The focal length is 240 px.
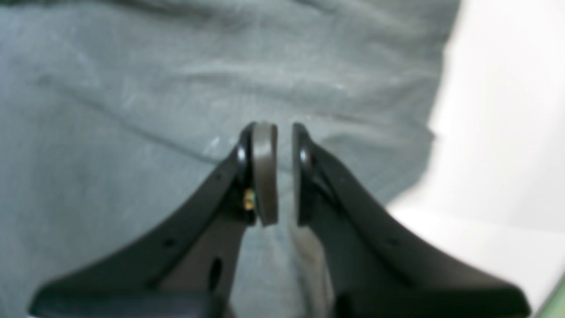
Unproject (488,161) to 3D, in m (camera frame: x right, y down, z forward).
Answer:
(0.163, 0.002, 0.191)

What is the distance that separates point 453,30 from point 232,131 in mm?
177

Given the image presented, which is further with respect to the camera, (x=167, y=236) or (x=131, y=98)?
(x=131, y=98)

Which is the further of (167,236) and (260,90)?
(260,90)

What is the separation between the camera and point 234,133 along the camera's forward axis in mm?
172

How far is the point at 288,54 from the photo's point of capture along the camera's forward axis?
0.550ft

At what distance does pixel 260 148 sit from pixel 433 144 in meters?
0.16

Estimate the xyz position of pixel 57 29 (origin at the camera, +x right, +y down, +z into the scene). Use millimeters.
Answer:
(-147, -84, 154)

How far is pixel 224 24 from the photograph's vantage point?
16.2 centimetres

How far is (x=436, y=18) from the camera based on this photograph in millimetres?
173

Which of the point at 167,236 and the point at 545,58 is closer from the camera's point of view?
the point at 167,236

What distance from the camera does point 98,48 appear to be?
0.16m

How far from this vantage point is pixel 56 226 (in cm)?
17.2

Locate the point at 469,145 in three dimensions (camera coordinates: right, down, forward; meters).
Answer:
(0.145, -0.010, 0.188)

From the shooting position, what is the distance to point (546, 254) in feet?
0.67

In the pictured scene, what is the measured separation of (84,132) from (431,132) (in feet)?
0.82

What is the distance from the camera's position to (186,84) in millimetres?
165

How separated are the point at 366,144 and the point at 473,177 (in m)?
0.09

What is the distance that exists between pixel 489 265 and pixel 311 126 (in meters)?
0.19

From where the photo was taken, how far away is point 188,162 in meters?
0.17

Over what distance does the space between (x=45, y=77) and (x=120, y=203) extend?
0.317ft
